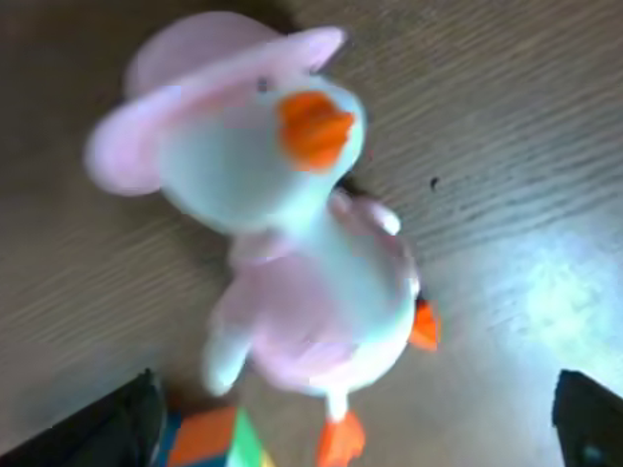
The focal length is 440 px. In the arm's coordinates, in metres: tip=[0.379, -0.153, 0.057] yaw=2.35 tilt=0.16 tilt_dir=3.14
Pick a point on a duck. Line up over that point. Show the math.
Duck: at (299, 254)
Going straight down, the gripper lands at: (342, 364)
Offset right in the image: about -0.010 m
Offset up in the image: about 0.027 m
Image right, in the arm's axes = (cos(yaw), sin(yaw)) = (cos(2.35), sin(2.35)) = (-0.703, 0.711)
Image up, in the arm's axes = (-sin(yaw), cos(yaw)) = (-0.711, -0.703)
Move = offset right * image right + offset up * image up = -0.010 * (-0.703, 0.711) + 0.027 * (-0.711, -0.703) = (-0.012, -0.026) m
New position = tip + move = (0.379, -0.153) + (-0.012, -0.026) = (0.367, -0.179) m
Length of the move = sqrt((-0.012)^2 + (-0.026)^2) = 0.029 m
Lined up to begin with (within 0.02 m)? 0.029 >= 0.02, so no
